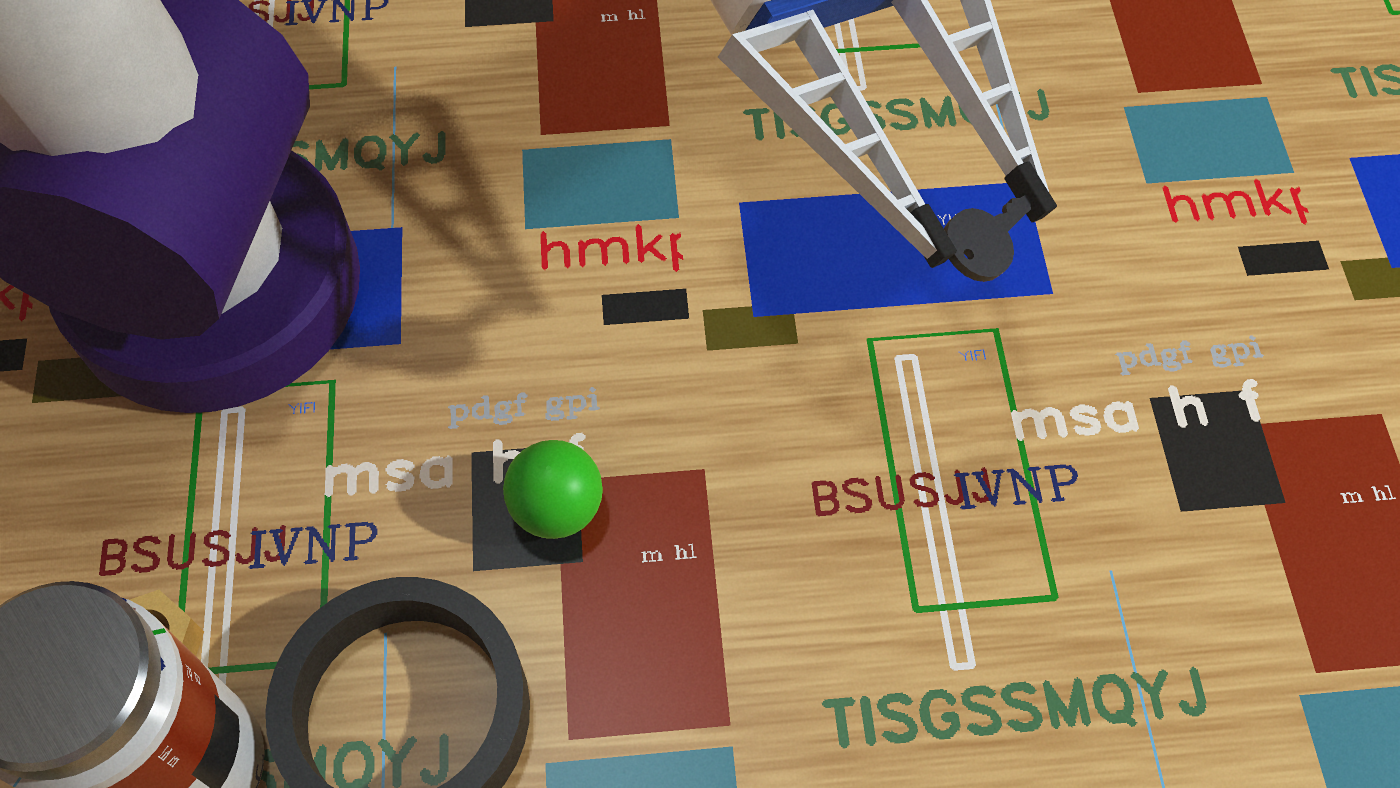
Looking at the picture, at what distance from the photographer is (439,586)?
53.8cm

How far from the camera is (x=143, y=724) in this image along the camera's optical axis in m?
0.426

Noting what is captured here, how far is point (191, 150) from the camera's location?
50.7 centimetres

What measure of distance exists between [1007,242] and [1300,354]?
214mm

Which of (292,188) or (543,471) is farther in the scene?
(292,188)

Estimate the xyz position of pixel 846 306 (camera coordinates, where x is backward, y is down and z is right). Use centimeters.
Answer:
(-62.7, -3.9, 6.6)

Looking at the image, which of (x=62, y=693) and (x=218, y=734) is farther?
(x=218, y=734)

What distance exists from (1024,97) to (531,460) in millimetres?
314

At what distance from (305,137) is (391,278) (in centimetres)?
9.5

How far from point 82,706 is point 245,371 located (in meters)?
0.195

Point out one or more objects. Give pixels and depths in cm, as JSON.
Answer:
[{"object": "ball", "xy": [552, 489], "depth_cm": 54.3}]

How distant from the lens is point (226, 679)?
0.545 meters

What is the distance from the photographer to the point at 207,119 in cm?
51.4

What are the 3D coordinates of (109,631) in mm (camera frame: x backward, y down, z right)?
(-423, 72, -180)

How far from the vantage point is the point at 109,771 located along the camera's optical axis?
0.422 metres

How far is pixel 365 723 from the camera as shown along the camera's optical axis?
0.537m

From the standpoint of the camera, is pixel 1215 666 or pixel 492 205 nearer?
pixel 1215 666

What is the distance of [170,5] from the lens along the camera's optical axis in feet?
1.705
